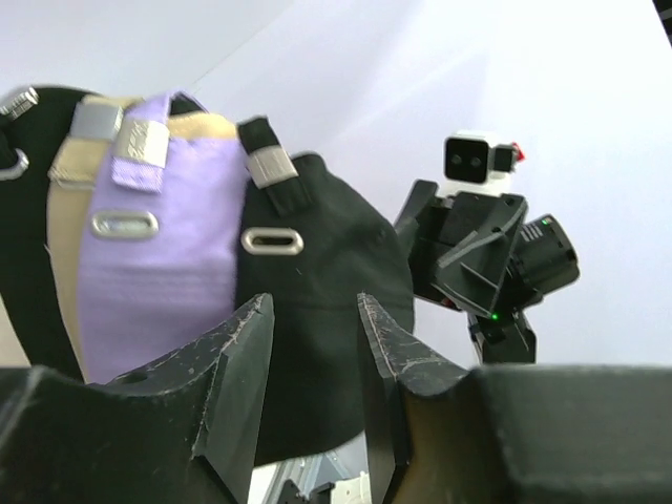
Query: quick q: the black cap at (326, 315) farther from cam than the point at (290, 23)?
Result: no
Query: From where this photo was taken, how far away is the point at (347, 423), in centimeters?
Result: 19.3 cm
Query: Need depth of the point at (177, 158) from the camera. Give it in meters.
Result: 0.175 m
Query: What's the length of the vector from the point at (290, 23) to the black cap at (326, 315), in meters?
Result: 0.741 m
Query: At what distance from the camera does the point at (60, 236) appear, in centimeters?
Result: 15.9 cm
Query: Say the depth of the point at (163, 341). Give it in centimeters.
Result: 16.4 cm
